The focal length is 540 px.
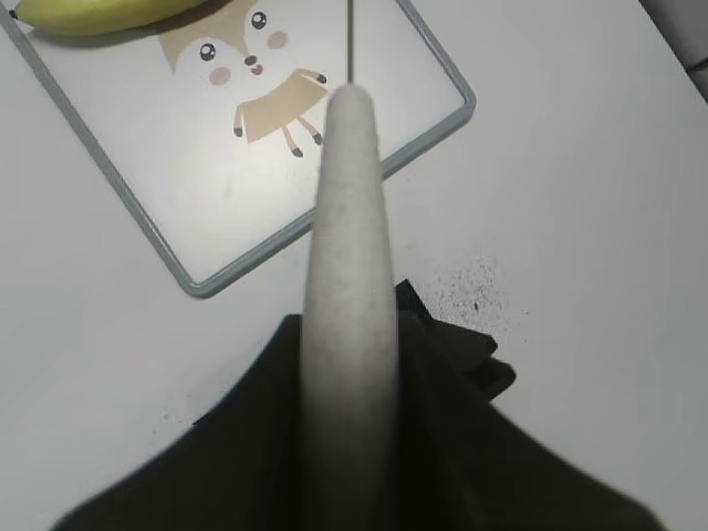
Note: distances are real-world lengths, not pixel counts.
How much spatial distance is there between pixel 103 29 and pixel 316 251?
11.42 inches

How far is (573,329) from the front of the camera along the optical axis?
0.353m

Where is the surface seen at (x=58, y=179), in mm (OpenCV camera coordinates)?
(-182, -40, 334)

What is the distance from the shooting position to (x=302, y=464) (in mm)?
89

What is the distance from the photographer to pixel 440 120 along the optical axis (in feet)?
1.145

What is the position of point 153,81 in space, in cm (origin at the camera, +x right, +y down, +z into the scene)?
(-12.5, -10.1, 33.8)

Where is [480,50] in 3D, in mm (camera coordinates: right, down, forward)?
(82, -128, 359)

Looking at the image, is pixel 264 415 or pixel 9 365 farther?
pixel 9 365

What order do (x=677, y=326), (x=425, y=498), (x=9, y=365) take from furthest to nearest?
(x=677, y=326) > (x=9, y=365) > (x=425, y=498)

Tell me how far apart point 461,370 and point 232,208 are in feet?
0.586

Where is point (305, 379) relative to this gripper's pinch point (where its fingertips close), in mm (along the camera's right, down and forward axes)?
(-7, -2, -29)

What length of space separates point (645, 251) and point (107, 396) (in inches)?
13.84

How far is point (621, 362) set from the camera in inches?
13.92

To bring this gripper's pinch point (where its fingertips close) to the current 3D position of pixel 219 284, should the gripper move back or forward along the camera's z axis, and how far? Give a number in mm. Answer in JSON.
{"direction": "forward", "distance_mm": 211}

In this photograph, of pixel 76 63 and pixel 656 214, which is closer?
pixel 76 63

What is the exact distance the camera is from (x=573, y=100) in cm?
36.2

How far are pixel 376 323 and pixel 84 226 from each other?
29.3 centimetres

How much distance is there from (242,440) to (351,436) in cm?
1.9

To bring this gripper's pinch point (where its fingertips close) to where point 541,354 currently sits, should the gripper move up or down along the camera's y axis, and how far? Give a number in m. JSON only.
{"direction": "down", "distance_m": 0.045}

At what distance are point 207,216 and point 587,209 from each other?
0.805 feet

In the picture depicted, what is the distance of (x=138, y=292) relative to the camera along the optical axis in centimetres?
33.3

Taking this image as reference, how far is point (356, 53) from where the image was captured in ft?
1.143

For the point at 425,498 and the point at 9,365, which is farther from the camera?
the point at 9,365

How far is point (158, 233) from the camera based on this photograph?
0.332 meters

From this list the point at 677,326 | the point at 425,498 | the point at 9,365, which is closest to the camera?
the point at 425,498

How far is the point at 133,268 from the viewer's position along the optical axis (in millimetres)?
334

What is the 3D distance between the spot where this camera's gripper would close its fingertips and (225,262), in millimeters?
227
